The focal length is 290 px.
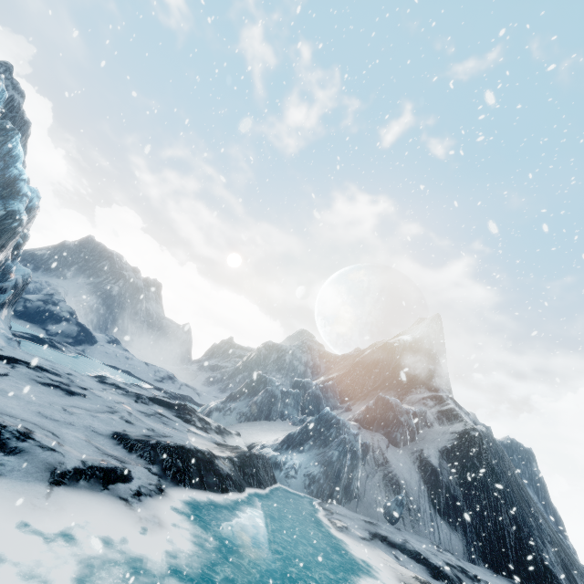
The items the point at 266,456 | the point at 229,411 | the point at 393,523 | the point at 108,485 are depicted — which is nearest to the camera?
the point at 108,485

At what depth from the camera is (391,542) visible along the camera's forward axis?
15.4 metres

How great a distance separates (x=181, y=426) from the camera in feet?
66.5

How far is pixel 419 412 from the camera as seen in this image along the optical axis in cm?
3300

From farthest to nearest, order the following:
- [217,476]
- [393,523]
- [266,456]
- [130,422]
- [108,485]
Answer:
[393,523] > [266,456] > [130,422] > [217,476] > [108,485]

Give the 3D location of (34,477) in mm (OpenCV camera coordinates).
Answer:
(-6204, 4469, 7027)

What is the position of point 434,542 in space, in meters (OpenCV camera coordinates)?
(9.47, 16.61, 19.36)

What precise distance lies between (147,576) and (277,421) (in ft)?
99.8

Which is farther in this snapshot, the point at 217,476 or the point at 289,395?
the point at 289,395

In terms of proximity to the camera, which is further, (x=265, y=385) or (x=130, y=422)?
(x=265, y=385)

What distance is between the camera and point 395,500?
2191 centimetres

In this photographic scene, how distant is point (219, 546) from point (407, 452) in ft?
79.6

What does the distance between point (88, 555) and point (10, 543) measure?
1.39 m

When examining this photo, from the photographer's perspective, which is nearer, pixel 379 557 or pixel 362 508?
pixel 379 557

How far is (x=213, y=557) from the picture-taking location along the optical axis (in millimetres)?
7770

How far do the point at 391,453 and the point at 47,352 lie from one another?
121 ft

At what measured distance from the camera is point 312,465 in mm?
21906

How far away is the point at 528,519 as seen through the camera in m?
23.5

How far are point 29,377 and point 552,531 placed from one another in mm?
39324

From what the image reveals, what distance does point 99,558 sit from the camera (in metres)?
5.90

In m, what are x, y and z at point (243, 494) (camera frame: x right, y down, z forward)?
(-2.25, 9.33, 13.48)

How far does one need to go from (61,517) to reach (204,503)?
5617 mm

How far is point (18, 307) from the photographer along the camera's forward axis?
46406 millimetres
